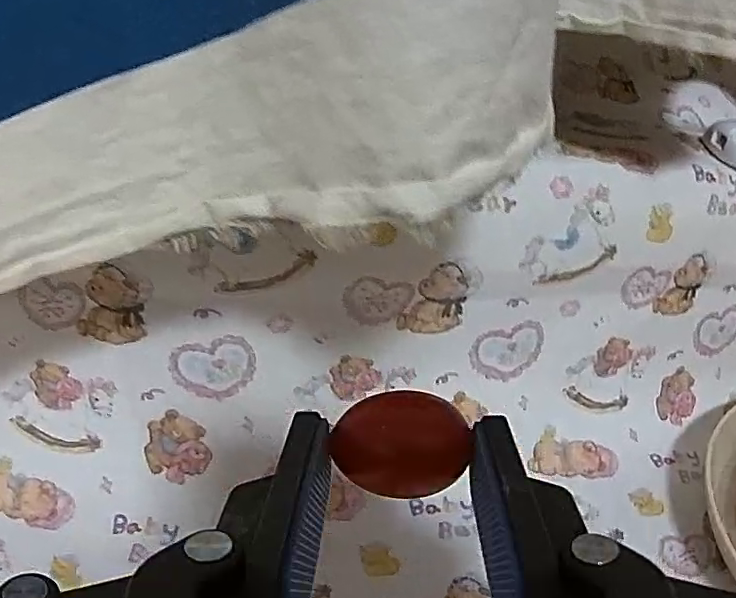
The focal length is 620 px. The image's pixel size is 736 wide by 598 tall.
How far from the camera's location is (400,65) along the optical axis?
10.7 cm

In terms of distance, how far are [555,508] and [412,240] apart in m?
0.156

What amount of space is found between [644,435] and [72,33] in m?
0.318

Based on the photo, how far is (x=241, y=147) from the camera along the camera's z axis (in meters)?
0.138

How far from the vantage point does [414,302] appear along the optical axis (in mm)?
254

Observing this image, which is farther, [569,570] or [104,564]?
[104,564]

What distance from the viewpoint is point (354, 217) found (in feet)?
0.409

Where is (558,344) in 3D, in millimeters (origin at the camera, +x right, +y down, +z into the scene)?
(91, 22, 285)

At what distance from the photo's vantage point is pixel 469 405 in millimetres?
289

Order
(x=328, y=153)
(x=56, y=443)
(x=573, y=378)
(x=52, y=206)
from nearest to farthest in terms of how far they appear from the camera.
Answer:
(x=328, y=153), (x=52, y=206), (x=56, y=443), (x=573, y=378)

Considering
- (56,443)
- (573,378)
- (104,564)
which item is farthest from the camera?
(573,378)

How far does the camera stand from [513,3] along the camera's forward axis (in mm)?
105

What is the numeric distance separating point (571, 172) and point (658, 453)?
0.164 meters

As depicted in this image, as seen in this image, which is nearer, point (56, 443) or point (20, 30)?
point (20, 30)

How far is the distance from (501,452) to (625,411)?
235mm

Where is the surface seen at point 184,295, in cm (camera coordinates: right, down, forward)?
(-7.1, -0.1, 23.0)

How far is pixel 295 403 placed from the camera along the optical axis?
0.885ft

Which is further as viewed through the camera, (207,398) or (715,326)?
(715,326)

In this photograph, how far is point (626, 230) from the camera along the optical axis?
25.4 cm

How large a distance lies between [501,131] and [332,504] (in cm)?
19.8

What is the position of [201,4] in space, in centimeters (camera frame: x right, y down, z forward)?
(-4.0, -6.9, 12.9)

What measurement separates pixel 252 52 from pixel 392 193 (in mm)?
46

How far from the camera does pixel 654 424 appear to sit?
31.0 cm
